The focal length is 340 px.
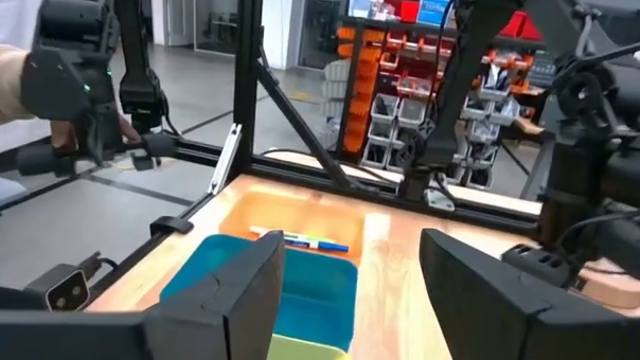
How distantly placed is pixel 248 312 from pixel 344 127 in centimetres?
264.8

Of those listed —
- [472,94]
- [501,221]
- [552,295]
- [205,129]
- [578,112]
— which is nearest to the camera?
[552,295]

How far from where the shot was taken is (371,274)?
485 millimetres

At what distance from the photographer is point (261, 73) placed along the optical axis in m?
0.630

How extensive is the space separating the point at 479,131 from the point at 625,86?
75.67 inches

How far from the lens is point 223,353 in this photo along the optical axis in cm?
5.7

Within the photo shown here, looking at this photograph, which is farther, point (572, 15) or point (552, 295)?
point (572, 15)

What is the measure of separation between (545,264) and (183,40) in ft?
19.858

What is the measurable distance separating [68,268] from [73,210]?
188.5cm

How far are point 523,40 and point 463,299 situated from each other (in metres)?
2.265

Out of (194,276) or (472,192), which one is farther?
(472,192)

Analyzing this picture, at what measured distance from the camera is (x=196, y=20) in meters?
5.251

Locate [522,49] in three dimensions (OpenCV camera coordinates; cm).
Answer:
(114.3, -73.8, 192.8)

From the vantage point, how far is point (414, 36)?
218.5cm

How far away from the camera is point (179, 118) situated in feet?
10.642

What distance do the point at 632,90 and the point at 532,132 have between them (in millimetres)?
1993

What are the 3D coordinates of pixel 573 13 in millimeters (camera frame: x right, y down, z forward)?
(270, -177, 364)

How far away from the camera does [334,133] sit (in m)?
2.942

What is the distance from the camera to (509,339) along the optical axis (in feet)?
0.211

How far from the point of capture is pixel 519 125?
2040 millimetres

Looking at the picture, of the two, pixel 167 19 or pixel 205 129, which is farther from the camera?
pixel 167 19

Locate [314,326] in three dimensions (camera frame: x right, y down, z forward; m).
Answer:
(-0.007, 0.166, 0.383)

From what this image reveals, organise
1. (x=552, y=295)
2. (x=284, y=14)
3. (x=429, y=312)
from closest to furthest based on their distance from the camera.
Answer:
(x=552, y=295)
(x=429, y=312)
(x=284, y=14)
